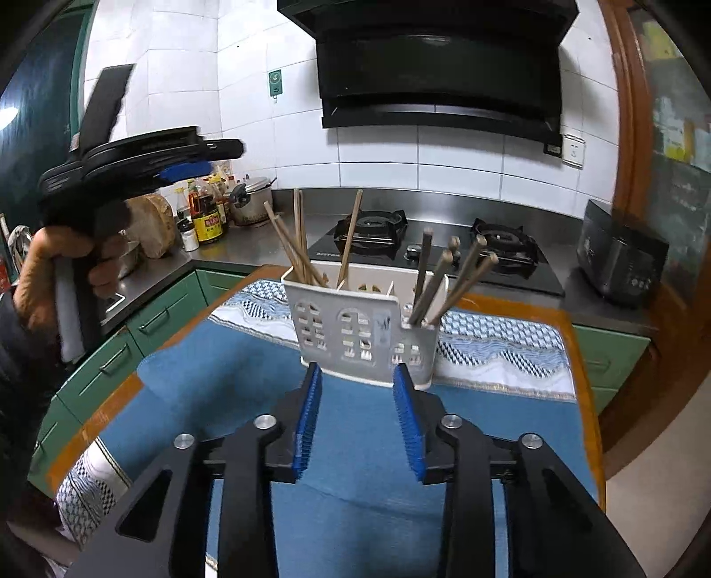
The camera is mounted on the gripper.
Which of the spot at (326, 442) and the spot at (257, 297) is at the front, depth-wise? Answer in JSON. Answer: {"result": "spot at (326, 442)"}
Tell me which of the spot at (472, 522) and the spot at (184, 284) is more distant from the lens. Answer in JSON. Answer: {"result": "spot at (184, 284)"}
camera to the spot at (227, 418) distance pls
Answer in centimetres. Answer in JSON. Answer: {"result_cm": 31.3}
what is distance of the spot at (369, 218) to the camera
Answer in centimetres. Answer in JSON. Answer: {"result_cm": 91.6}
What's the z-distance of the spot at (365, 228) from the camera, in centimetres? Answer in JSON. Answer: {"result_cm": 84.2}
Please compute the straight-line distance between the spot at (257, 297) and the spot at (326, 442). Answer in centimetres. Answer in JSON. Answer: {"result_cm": 36.7}
